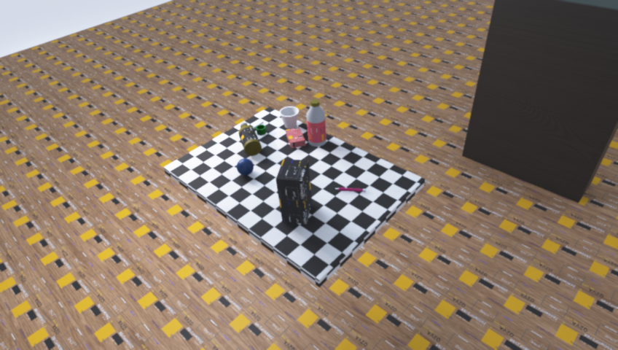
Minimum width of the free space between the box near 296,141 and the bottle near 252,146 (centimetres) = 10.3cm
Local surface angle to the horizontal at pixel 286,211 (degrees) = 90 deg
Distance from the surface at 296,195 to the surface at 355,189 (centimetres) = 23.5cm
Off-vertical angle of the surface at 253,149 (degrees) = 0 deg
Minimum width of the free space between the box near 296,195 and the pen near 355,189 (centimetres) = 8.8cm
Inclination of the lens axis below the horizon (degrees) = 40 deg
